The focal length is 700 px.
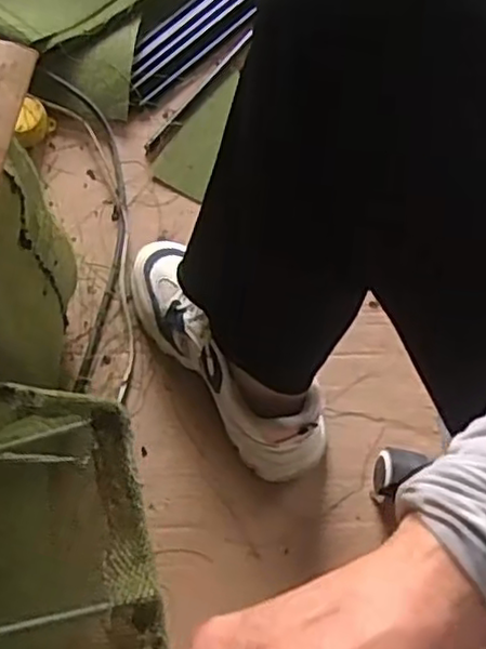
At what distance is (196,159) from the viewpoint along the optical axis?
77.6cm

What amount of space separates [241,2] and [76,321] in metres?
0.446

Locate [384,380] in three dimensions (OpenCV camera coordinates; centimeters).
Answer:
(14.1, 5.2, 74.1)

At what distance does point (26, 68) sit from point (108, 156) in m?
0.361

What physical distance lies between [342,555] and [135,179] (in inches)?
17.01

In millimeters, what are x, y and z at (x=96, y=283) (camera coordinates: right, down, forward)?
(-155, -44, 729)

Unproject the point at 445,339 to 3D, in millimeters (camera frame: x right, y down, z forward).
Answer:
(128, 7, 468)

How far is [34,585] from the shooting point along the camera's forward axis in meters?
0.271

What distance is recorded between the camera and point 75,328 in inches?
28.11

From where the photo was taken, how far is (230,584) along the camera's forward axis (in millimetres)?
663

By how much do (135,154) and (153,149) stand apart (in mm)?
22

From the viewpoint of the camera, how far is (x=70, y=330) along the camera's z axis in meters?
0.714

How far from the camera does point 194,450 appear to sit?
0.701 metres

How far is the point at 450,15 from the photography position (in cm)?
35.5

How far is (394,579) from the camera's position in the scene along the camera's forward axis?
0.834ft

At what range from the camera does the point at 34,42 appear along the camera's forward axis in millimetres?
731

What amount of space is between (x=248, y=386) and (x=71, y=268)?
0.190 meters

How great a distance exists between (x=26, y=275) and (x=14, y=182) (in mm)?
108
